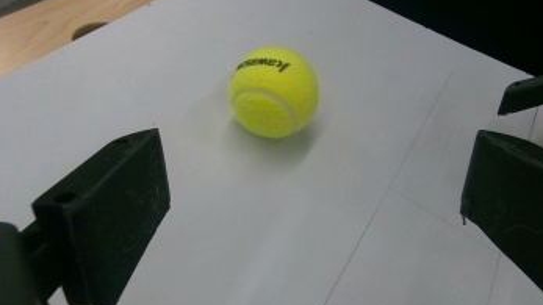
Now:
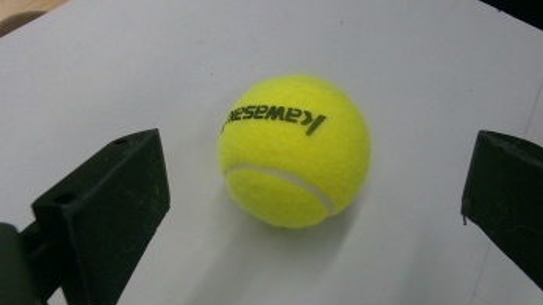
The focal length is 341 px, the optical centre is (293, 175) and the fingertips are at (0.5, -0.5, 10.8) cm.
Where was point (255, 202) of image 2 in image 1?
[250, 112]
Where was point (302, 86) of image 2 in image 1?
[277, 49]
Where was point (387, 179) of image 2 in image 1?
[338, 123]
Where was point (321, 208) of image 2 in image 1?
[288, 117]
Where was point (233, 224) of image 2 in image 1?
[236, 142]
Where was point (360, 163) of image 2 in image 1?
[311, 92]
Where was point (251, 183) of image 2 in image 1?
[248, 100]
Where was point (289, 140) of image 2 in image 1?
[269, 74]
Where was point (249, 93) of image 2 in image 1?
[248, 55]
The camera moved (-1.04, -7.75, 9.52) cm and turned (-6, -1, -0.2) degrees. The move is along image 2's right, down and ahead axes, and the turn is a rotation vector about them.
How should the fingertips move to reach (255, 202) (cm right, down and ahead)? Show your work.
In image 1: (250, 112)
Lens distortion: small
With the camera's turn undone = (250, 112) rotated by (6, 1, 0.2) degrees = (255, 74)
Disparity in y = 74 - 202 = -128 px
Pixels from centre = 74 - 175 = -101 px
Depth = (focal length · move down - pixels from centre · move ahead) / disparity = (341 · (-7.75) - (-101) · 9.52) / (-128) = (-2642.75 - (-961.52)) / (-128) = -1681.23 / (-128) = 13.1 cm
Right of the camera = (x - centre x) · depth / focal length = (255 - 293) · 13.1 / 341 = -1.5 cm
Down from the camera = (y - centre y) · depth / focal length = (202 - 175) · 13.1 / 341 = 1.0 cm
From the fingertips = (right, down, depth) - fingertips = (-1.5, 1.0, 13.1) - (0.5, -0.5, 10.8) = (-2.0, 1.5, 2.3) cm
Between the fingers? no
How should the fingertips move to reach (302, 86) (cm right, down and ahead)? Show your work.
In image 1: (277, 49)
Lens distortion: small
With the camera's turn undone = (277, 49) rotated by (6, 1, 0.2) degrees = (283, 7)
Disparity in y = 7 - 86 = -79 px
Pixels from centre = 7 - 175 = -168 px
Depth = (focal length · move down - pixels from centre · move ahead) / disparity = (341 · (-7.75) - (-168) · 9.52) / (-79) = (-2642.75 - (-1599.36)) / (-79) = -1043.39 / (-79) = 13.2 cm
Right of the camera = (x - centre x) · depth / focal length = (302 - 293) · 13.2 / 341 = 0.3 cm
Down from the camera = (y - centre y) · depth / focal length = (86 - 175) · 13.2 / 341 = -3.4 cm
From the fingertips = (right, down, depth) - fingertips = (0.3, -3.4, 13.2) - (0.5, -0.5, 10.8) = (-0.2, -2.9, 2.4) cm
Between the fingers? no
